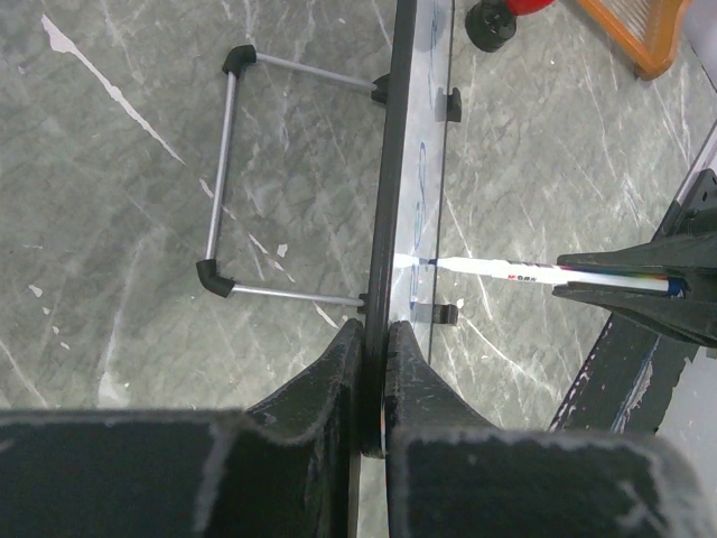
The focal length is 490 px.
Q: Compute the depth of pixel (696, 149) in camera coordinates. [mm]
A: 551 millimetres
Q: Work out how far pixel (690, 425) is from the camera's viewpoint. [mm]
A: 469 millimetres
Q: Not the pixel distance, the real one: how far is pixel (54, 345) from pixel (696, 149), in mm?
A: 662 millimetres
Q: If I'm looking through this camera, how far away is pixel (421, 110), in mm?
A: 161 millimetres
